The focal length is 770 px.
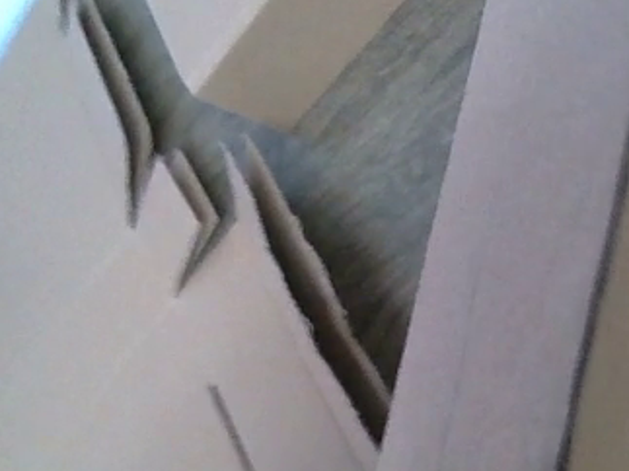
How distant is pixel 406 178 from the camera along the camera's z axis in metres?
0.351

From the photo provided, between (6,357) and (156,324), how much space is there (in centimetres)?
17.3

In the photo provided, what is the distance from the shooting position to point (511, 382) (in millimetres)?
71

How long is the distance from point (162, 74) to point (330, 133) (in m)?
0.159

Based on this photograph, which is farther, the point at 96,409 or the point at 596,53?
the point at 96,409

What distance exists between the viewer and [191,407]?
420mm

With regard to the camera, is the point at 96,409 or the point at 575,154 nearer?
the point at 575,154

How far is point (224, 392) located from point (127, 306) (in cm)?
10.5

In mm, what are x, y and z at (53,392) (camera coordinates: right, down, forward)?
(-169, 104, 519)

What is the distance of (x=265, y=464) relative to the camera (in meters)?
0.373

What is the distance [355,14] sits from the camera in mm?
368

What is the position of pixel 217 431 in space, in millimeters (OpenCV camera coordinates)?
(-51, 103, 402)

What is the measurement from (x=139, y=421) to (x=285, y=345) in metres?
0.126

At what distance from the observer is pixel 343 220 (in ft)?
1.226

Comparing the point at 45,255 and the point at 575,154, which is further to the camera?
the point at 45,255

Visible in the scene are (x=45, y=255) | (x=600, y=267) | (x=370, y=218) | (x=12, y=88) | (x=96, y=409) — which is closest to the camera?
(x=600, y=267)

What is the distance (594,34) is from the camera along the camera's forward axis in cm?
7.6

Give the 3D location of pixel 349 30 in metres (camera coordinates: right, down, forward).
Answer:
(0.018, -0.096, 0.374)

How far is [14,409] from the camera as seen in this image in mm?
550

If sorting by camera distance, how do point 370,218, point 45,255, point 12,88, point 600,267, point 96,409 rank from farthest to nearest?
point 12,88, point 45,255, point 96,409, point 370,218, point 600,267

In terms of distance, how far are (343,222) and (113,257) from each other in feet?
0.605

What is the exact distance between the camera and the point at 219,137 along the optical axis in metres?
0.455

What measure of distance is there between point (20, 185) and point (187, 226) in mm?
224
